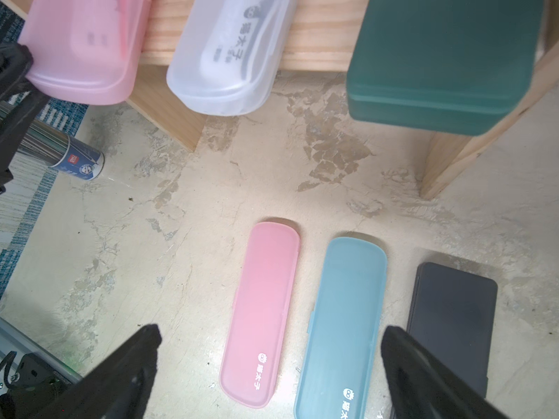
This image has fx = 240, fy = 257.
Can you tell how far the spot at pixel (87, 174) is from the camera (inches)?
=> Looks like 18.5 inches.
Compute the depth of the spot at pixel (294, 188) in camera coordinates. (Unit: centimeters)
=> Approximately 36.7 centimeters.
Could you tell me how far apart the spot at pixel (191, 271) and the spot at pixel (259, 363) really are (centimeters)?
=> About 16.5 centimeters.
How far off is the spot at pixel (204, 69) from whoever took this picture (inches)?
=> Its depth is about 5.9 inches.
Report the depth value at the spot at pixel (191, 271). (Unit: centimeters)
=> 37.6 centimeters.
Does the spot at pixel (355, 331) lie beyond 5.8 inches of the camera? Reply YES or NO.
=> YES
